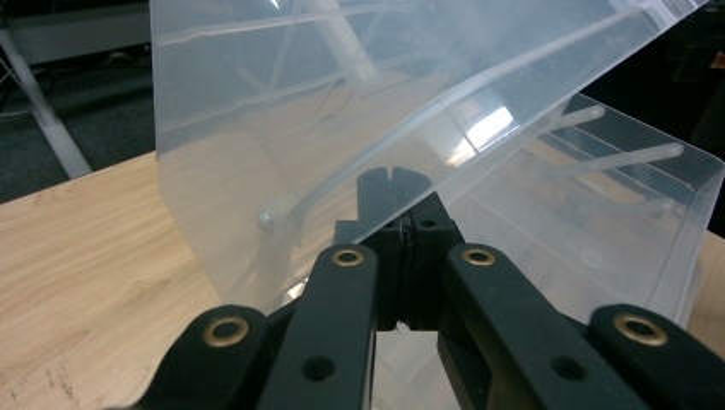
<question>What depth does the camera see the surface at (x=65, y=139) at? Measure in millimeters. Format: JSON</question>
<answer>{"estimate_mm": 1332}</answer>
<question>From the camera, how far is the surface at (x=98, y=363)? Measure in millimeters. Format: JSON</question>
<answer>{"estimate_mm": 278}</answer>
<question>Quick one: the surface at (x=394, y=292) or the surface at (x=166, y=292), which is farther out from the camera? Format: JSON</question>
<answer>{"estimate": "surface at (x=166, y=292)"}</answer>
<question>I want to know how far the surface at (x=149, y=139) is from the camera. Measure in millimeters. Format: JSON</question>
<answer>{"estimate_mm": 1454}</answer>
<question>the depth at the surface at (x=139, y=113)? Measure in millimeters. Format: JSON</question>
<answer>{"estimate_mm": 1555}</answer>
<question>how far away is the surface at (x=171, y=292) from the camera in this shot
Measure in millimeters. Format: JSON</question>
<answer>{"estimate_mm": 325}</answer>
